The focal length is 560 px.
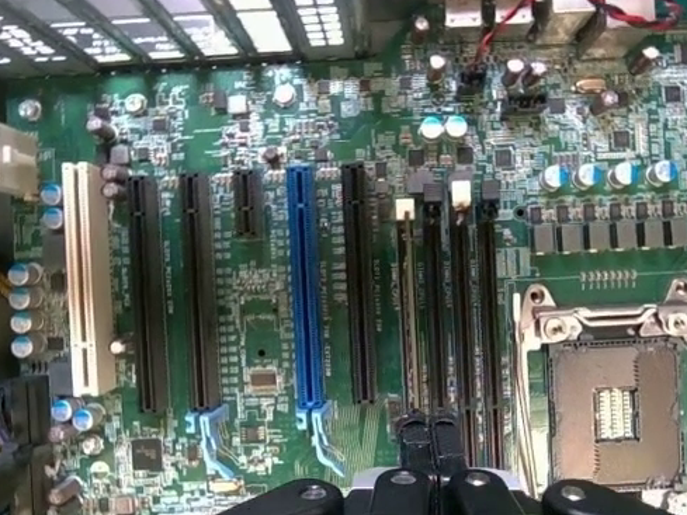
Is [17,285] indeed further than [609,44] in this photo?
Yes

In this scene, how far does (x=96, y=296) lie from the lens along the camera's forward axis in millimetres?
209

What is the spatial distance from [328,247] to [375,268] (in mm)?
20

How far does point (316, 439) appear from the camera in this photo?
0.20 meters

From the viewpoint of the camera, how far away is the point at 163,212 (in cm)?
22.0

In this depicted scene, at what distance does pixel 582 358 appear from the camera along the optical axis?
0.663 ft

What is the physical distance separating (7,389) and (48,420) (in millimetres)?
24

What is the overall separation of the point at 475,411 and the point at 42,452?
16.4cm

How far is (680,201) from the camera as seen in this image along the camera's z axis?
20.3 centimetres

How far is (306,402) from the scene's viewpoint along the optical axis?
0.663 ft

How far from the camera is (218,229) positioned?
0.717 ft

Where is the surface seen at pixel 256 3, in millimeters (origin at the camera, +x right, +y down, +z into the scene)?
(-27, -79, 178)

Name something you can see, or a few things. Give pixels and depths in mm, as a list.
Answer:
- motherboard [273,345]: 215 mm

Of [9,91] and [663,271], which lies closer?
[663,271]

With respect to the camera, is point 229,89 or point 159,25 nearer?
point 159,25

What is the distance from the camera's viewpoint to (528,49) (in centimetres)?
21.0

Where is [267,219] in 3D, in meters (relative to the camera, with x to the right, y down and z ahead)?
(-0.029, -0.014, 0.217)

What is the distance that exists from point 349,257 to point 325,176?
0.03m
